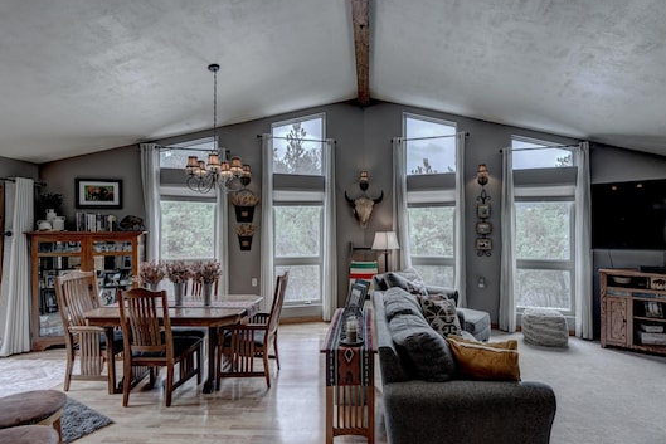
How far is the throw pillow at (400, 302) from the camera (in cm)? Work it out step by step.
Edge pixels: (383, 307), (421, 307)
True size ≈ 32.5 cm
Apparent size = 421 − 383 = 38 px
Focal length ≈ 370 px
Depth = focal length × true size ÷ apparent size = 370 × 32.5 ÷ 38 = 316.4 cm
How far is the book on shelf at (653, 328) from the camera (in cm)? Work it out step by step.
Edge pixels: (639, 327), (664, 329)
True size ≈ 29.7 cm
Apparent size = √((664 − 639)² + (329 − 327)²) = 25 px
Depth = focal length × true size ÷ apparent size = 370 × 29.7 ÷ 25 = 439.6 cm
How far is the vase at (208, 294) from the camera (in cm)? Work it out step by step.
Edge pixels: (208, 282), (208, 306)
True size ≈ 24.8 cm
Apparent size = 306 − 282 = 24 px
Depth = focal length × true size ÷ apparent size = 370 × 24.8 ÷ 24 = 382.3 cm
